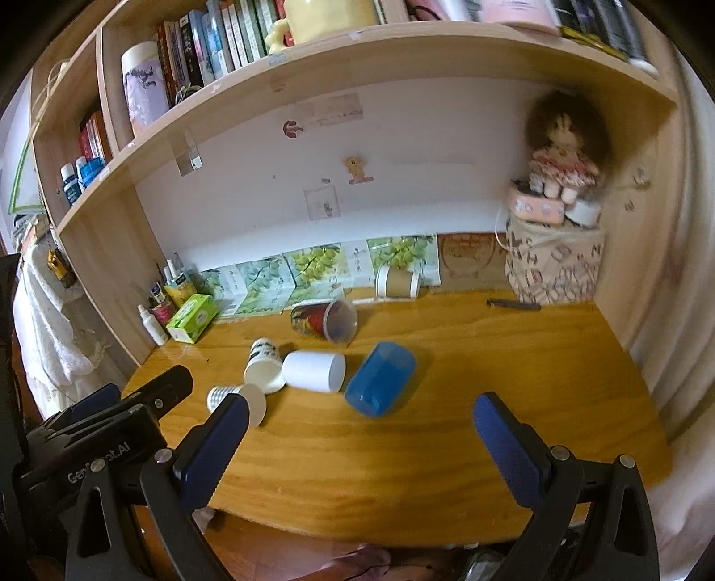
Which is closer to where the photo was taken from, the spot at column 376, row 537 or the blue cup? The spot at column 376, row 537
